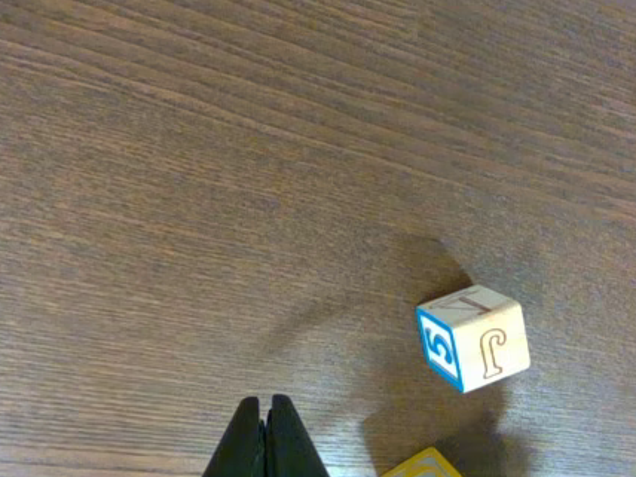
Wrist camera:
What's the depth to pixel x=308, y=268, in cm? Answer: 20.1 centimetres
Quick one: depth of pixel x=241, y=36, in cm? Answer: 18.0 centimetres
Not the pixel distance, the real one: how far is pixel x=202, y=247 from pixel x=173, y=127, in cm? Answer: 4.7 centimetres
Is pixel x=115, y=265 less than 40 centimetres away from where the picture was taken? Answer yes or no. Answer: Yes
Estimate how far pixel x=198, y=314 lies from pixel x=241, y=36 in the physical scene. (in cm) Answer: 10.9 centimetres
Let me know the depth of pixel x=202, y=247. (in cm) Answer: 18.8 centimetres
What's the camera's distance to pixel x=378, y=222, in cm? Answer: 20.7 centimetres
